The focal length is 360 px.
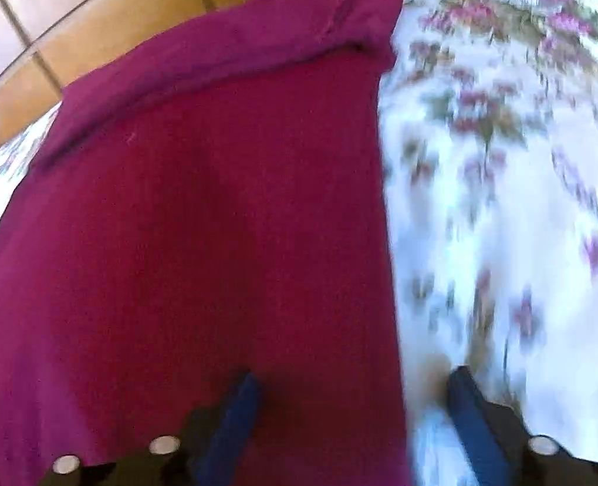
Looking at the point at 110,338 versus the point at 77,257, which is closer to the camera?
the point at 110,338

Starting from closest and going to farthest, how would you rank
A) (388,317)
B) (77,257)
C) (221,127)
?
1. (388,317)
2. (77,257)
3. (221,127)

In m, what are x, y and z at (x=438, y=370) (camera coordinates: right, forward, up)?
(0.044, 0.102, -0.040)

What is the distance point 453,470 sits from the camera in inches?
3.28

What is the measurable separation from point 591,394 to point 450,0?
0.36 meters

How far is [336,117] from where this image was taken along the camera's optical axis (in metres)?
0.19

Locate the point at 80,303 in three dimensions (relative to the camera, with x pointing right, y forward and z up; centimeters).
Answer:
(-11.8, 16.4, -2.8)

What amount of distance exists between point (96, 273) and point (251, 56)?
0.620 feet

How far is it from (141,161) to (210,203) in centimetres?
8.5

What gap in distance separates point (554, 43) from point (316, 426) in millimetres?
328

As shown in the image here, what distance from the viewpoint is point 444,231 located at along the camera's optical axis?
0.13 metres

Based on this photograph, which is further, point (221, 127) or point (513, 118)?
point (221, 127)

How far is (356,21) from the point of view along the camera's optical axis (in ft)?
0.80

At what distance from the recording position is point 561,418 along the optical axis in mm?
78

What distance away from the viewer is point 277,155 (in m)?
0.18

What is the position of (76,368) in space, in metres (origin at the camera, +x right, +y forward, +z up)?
(-0.109, 0.141, -0.055)

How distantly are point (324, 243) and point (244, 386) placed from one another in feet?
0.21

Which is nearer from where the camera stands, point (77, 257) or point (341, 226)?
point (341, 226)

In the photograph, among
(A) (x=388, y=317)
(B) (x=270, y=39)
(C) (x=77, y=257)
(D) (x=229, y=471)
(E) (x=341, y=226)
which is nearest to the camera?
(D) (x=229, y=471)

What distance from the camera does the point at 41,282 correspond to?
0.18 metres

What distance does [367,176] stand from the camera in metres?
0.16

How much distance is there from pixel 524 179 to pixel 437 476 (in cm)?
12.5

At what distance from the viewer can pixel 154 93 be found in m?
0.27
